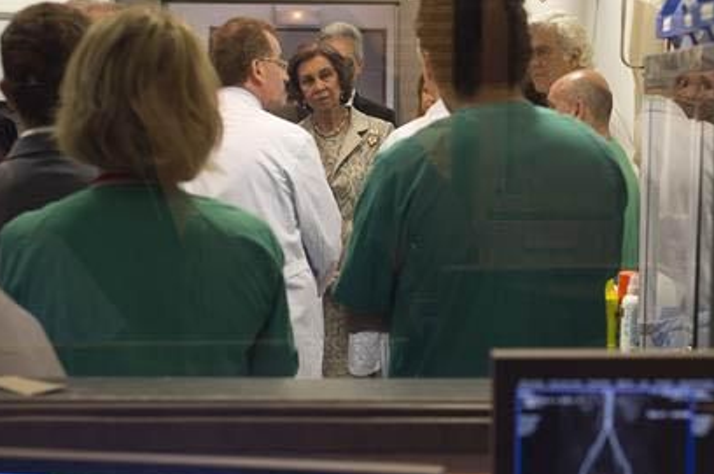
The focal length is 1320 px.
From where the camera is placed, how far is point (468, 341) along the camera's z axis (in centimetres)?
190

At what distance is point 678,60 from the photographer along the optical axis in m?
2.03

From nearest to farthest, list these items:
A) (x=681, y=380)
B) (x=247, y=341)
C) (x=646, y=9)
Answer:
(x=681, y=380), (x=247, y=341), (x=646, y=9)

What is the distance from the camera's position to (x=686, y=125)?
2.03 meters

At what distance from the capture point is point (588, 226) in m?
2.02

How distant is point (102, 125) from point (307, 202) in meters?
0.90

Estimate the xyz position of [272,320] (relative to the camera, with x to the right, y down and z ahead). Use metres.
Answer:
(-0.12, 0.12, 1.82)

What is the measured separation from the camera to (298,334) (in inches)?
98.0

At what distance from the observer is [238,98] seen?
2653 mm

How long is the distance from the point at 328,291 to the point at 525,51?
77 centimetres

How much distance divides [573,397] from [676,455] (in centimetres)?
11

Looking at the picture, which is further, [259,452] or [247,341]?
[247,341]

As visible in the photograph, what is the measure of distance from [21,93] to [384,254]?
0.59m

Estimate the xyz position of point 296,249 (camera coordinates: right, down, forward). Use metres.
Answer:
(-0.12, 0.02, 2.58)

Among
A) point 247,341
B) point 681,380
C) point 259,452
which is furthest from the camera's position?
point 247,341

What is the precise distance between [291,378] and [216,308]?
0.59ft

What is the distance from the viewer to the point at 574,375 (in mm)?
1137

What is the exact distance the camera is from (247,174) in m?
2.39

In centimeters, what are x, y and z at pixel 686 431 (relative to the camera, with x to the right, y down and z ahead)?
(29, 17, 114)

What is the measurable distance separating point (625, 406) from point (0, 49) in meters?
1.16

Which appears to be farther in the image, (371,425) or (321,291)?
(321,291)

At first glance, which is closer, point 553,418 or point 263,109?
point 553,418

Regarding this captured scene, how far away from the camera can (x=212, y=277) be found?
181 centimetres
